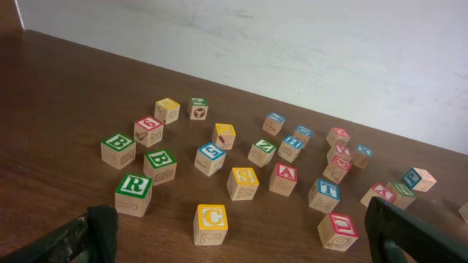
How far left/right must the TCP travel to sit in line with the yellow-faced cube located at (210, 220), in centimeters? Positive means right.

-2.4

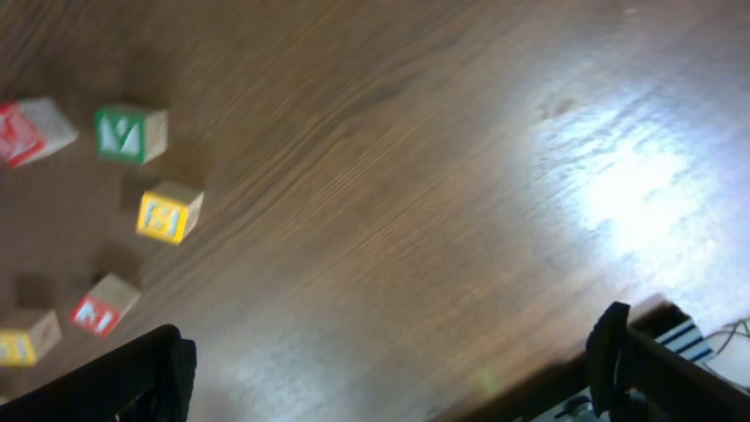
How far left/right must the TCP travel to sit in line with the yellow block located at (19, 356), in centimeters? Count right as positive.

-28.6

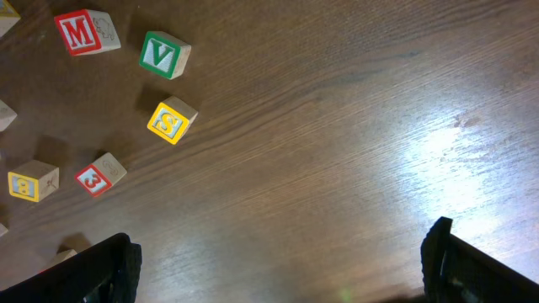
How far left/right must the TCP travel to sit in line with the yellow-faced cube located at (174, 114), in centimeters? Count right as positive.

-8.5

